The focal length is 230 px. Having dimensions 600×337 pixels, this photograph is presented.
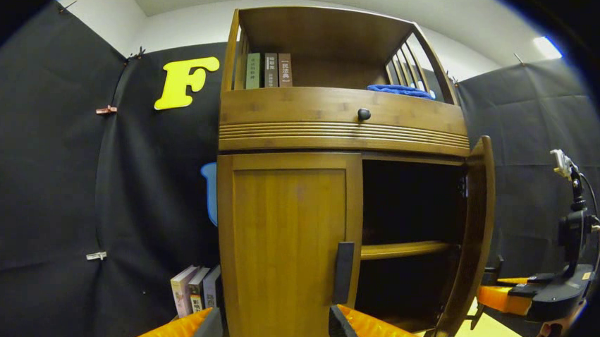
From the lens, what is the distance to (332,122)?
0.431 m

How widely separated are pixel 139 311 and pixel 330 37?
156.3cm

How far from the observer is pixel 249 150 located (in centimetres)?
42.3

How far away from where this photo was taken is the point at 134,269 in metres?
0.690

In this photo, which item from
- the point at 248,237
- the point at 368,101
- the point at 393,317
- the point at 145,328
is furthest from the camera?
the point at 145,328

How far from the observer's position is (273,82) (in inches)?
26.24

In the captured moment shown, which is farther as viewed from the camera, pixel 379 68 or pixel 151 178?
pixel 379 68

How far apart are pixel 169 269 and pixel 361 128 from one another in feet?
3.024

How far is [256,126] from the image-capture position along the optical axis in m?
0.425

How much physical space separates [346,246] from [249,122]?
1.048 feet

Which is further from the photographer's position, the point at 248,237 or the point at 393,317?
the point at 393,317

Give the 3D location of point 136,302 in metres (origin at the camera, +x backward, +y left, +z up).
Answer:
(-0.654, 0.750, -0.673)

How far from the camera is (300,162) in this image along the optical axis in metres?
0.418

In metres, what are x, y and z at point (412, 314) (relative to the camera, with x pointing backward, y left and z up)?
(-0.490, -0.370, -0.477)

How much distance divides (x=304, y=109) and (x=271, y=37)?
0.509 metres

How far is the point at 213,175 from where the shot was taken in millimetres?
801

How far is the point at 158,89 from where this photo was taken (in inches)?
32.50

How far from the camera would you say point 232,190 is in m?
0.406

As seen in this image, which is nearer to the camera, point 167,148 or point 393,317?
point 393,317

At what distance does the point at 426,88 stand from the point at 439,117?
219 mm

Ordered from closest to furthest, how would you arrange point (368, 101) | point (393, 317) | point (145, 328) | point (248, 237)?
point (248, 237), point (368, 101), point (393, 317), point (145, 328)

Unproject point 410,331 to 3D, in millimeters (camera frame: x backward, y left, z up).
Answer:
(-399, -325, -471)

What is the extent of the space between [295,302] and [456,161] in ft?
1.656
